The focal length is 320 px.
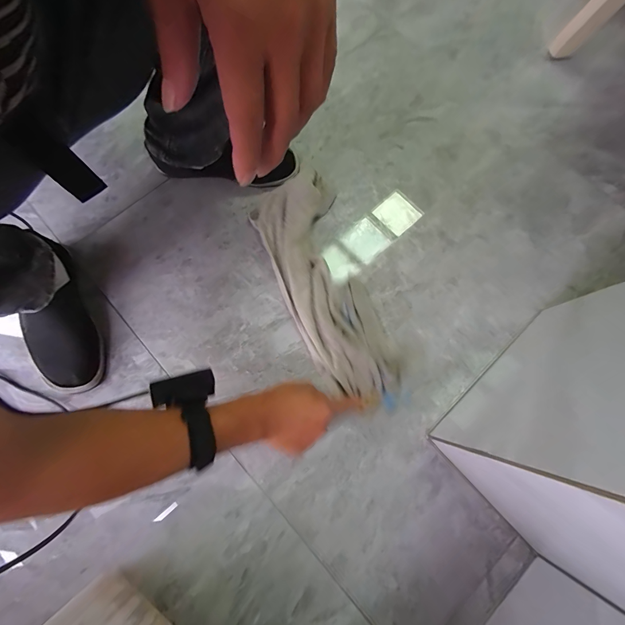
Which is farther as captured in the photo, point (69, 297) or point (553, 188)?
point (553, 188)

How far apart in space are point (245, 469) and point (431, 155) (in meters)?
0.644

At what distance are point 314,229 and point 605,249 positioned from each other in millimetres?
534

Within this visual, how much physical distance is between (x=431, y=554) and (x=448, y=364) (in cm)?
26.8

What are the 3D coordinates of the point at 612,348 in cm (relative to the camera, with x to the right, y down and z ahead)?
(33.5, 4.1, 35.9)

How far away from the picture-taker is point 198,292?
0.538 m

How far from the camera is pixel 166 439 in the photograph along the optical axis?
34.1cm

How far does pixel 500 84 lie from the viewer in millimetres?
670

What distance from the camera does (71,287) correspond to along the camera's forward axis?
0.505 metres

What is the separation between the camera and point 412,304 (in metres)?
0.541

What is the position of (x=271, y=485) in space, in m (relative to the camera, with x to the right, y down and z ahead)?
(-0.060, 0.251, 0.466)

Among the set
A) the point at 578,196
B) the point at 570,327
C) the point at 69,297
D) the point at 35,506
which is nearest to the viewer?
the point at 35,506

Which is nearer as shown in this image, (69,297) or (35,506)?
(35,506)

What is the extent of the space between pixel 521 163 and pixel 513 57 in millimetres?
266

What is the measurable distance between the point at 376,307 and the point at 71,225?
55.2 centimetres

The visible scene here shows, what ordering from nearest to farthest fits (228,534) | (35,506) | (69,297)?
(35,506) → (228,534) → (69,297)

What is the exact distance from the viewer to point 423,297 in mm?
548

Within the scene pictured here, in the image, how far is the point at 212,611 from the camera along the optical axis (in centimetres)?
42.6

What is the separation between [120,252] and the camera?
0.560 m

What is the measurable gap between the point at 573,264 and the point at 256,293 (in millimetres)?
563

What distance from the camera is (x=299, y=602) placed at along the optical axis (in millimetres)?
435

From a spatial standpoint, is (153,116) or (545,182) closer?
(153,116)

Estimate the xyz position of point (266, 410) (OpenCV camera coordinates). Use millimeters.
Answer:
(-56, 119, 392)
